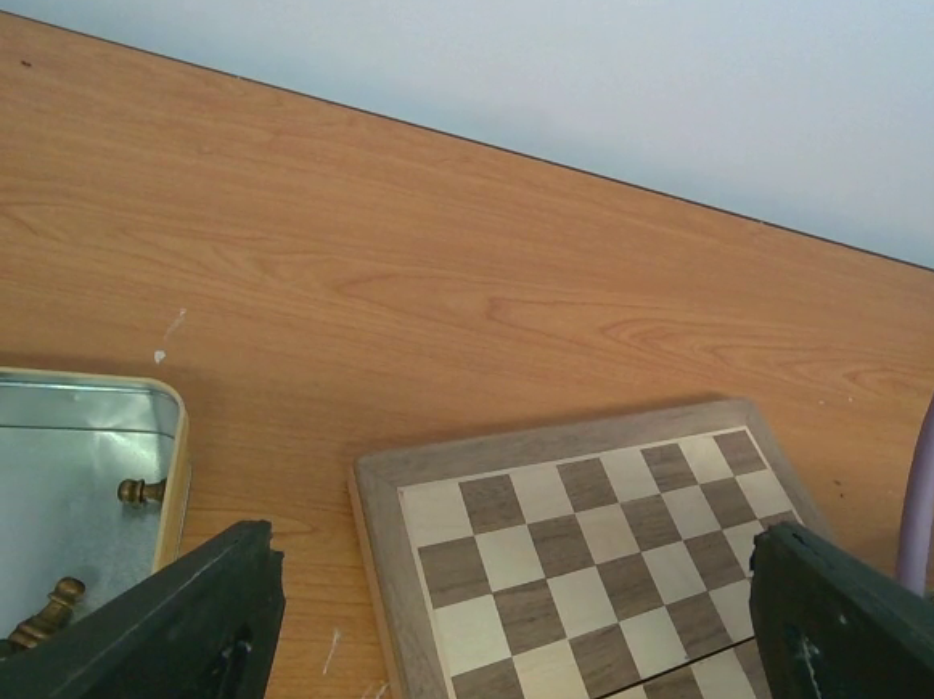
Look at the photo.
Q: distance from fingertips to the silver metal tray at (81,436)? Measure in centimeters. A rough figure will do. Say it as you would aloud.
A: thirty centimetres
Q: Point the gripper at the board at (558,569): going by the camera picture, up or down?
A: down
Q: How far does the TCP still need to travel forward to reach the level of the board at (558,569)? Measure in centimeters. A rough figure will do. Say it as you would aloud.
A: seventeen centimetres
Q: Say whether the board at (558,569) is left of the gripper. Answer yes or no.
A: no
